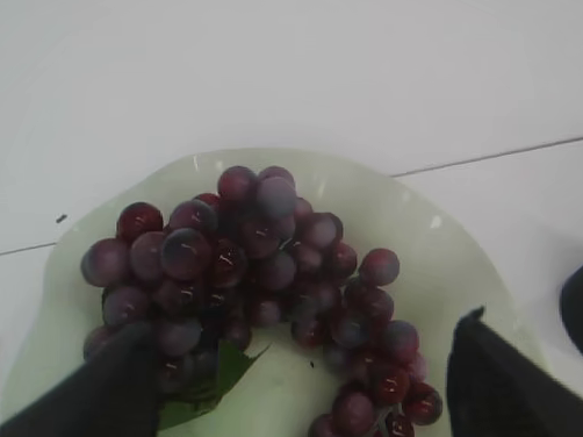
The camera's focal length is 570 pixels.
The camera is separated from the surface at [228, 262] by 0.21 m.
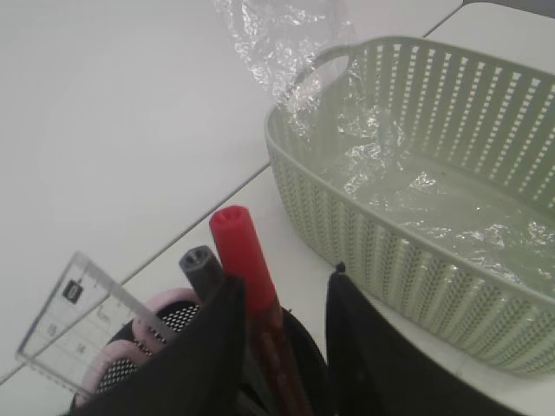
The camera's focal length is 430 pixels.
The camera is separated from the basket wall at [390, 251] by 0.20 m.
